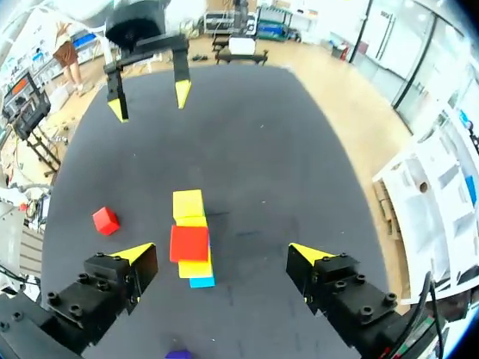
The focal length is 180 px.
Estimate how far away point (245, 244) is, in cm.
25.2
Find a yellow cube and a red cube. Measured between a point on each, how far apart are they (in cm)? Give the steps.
Yellow cube: at (187, 201), depth ≈ 18.7 cm
Red cube: at (105, 219), depth ≈ 22.9 cm
Offset across the image ≈ 15.0 cm
Depth offset = 22.9 - 18.7 = 4.2 cm
Distance = sqrt(offset across the image^2 + depth offset^2) = sqrt(15.0^2 + 4.2^2) = 15.6 cm
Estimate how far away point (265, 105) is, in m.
0.412
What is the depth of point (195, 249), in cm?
15.9
